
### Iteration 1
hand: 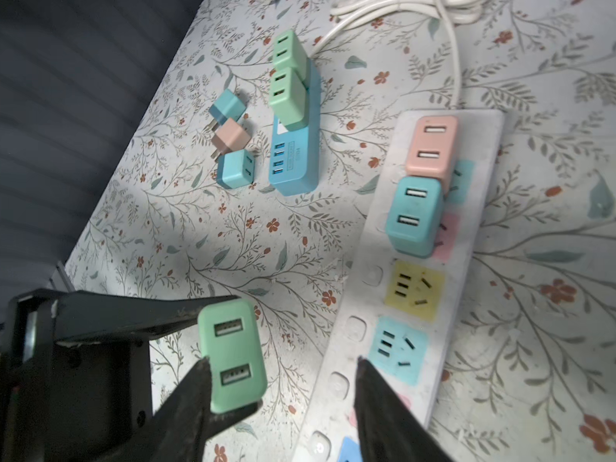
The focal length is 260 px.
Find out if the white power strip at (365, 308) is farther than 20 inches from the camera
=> No

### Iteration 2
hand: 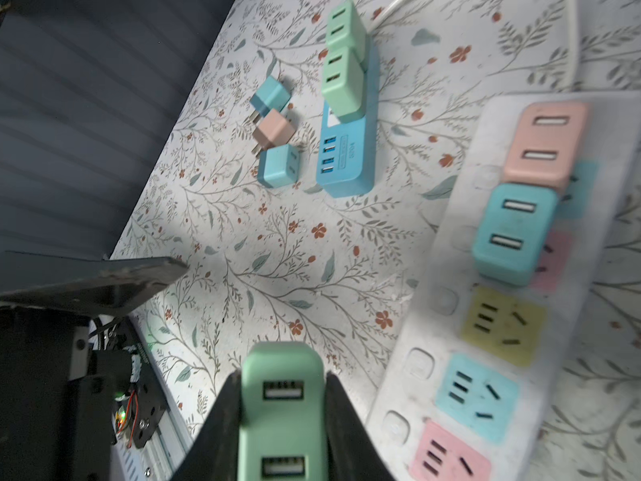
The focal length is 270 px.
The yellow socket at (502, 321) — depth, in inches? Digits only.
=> 6.9
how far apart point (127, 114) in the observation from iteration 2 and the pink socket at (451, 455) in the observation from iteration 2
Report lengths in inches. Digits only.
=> 26.5
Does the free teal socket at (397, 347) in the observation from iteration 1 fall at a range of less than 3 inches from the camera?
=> No
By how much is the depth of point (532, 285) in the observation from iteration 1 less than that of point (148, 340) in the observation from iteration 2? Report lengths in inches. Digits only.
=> 7.8
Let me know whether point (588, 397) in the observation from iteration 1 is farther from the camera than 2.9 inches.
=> Yes
